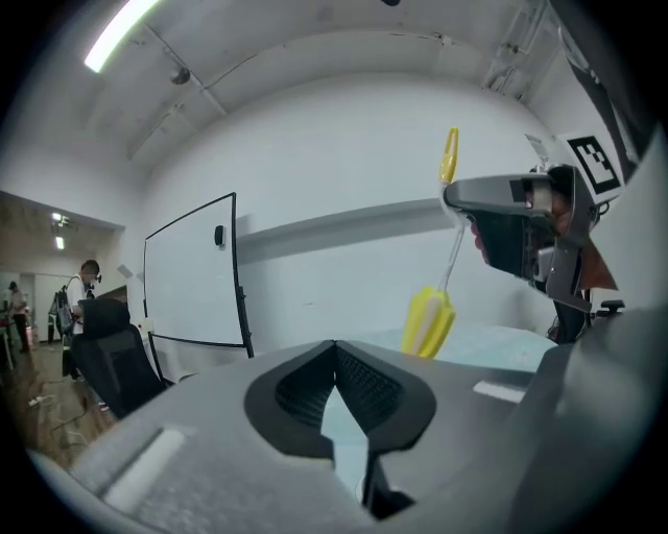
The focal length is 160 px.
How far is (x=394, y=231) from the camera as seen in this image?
3.408 ft

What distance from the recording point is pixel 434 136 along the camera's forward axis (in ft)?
2.997

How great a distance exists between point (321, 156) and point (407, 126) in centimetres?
74.2

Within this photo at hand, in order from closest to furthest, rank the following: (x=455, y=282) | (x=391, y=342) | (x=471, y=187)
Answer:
1. (x=471, y=187)
2. (x=391, y=342)
3. (x=455, y=282)

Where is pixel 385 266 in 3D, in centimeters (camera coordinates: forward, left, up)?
(102.3, -34.2, -2.0)

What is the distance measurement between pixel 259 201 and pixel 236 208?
0.206 m

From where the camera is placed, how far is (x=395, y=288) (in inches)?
39.36

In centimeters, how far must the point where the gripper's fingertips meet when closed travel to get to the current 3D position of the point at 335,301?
95.2

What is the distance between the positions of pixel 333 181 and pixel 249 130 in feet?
3.580

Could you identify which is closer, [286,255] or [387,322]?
[387,322]

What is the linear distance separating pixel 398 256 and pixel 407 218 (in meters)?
0.283

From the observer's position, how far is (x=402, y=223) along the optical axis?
1.036 m

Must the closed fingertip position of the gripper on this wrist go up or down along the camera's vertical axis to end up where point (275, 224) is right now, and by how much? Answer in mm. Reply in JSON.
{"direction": "up", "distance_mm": 308}

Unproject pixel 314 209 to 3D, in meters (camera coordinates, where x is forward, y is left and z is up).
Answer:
(0.959, 0.123, 0.343)

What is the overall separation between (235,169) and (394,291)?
5.175 feet

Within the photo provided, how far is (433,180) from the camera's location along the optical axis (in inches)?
34.88

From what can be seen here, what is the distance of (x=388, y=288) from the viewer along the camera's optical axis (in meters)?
1.005

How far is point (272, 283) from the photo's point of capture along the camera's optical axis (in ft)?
3.638

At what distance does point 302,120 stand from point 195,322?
1.769 m

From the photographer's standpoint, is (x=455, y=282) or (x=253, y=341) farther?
(x=253, y=341)

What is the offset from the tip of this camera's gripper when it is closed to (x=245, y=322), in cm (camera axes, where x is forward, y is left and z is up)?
(69.1, 51.2, -28.6)

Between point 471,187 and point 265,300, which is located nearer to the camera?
point 471,187

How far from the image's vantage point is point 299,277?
108.8 cm

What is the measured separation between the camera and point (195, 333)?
0.813 m

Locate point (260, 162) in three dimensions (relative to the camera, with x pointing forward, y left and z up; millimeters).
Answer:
(1061, 586, 806)

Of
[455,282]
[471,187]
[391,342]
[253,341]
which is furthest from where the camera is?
[253,341]

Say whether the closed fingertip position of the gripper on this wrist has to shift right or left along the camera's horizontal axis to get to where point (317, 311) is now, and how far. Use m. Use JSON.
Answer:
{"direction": "left", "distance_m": 0.120}
